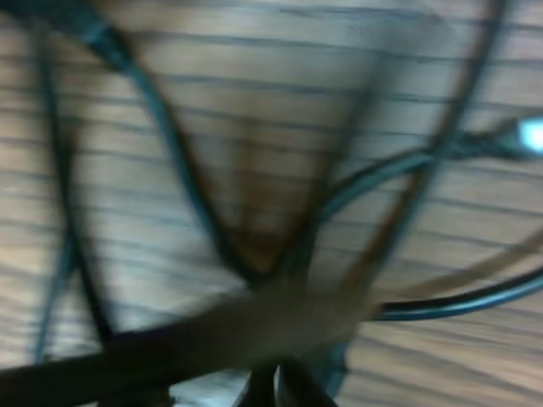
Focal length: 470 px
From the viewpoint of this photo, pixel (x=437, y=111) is 120 mm away.
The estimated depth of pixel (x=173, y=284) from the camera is 126 mm.
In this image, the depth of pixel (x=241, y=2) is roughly 116 mm.
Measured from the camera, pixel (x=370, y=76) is 119 mm away.
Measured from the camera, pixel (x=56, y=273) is 126 mm away.
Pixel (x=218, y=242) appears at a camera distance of 124 mm.
